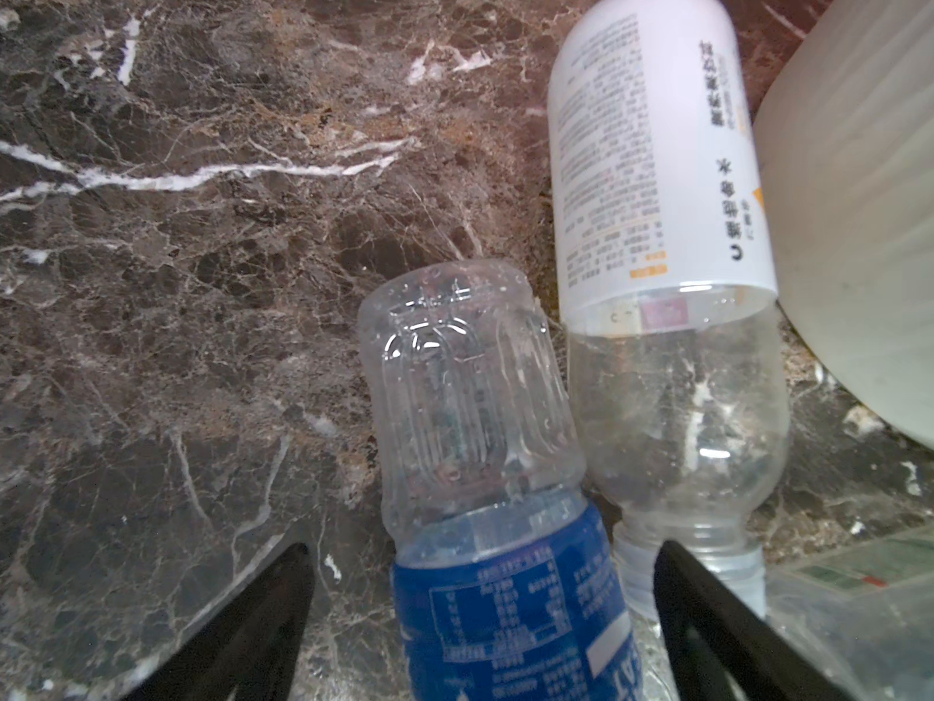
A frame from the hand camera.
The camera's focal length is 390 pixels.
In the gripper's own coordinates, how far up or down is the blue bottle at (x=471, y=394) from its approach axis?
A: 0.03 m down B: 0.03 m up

B

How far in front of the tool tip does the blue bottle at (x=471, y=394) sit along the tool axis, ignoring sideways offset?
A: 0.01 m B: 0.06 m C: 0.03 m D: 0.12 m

C

